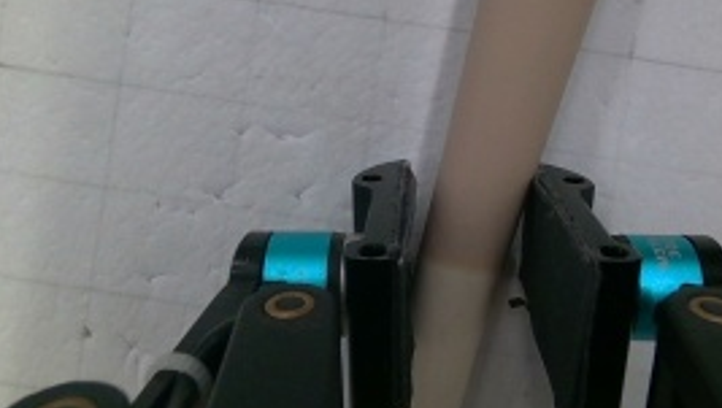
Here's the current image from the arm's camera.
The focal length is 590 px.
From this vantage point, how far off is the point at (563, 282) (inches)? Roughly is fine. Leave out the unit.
3
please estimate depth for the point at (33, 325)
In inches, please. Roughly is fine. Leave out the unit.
5
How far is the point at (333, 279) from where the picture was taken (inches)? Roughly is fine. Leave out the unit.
3
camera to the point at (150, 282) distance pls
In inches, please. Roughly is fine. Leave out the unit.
4
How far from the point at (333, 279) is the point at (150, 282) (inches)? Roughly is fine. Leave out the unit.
2
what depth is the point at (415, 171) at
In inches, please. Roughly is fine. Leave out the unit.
4
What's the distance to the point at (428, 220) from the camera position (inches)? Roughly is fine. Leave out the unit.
3
